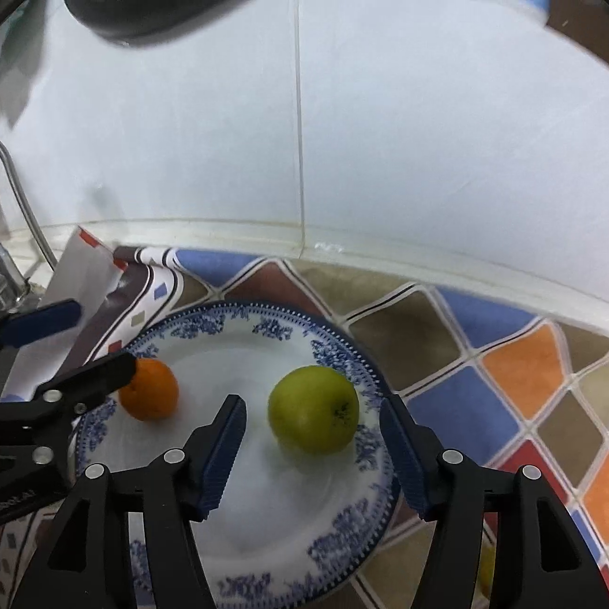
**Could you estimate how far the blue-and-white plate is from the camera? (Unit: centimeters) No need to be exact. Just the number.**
13

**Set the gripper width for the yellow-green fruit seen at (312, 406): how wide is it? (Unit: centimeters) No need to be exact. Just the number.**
5

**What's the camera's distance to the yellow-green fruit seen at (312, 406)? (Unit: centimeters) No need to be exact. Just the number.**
13

